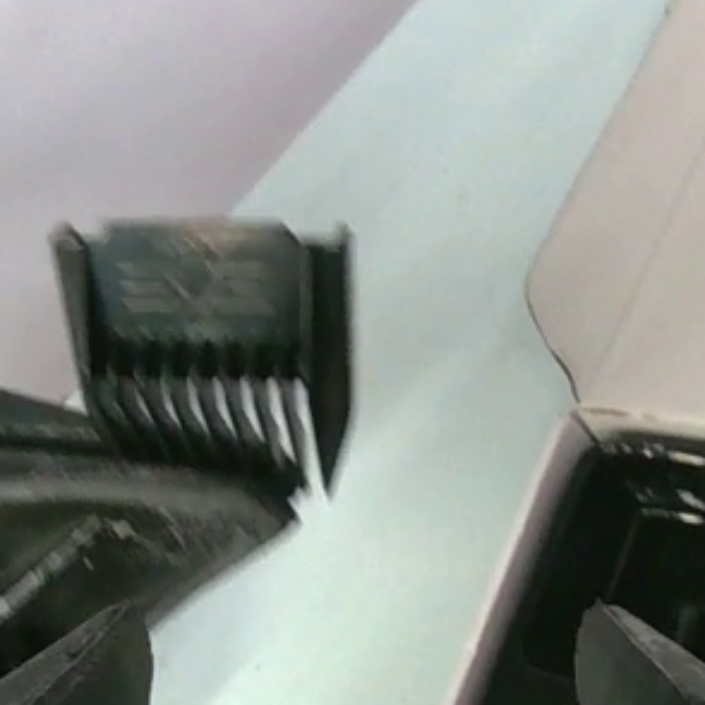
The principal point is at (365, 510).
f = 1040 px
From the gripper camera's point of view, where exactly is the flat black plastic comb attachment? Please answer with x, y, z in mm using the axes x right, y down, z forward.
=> [-26, -27, 174]
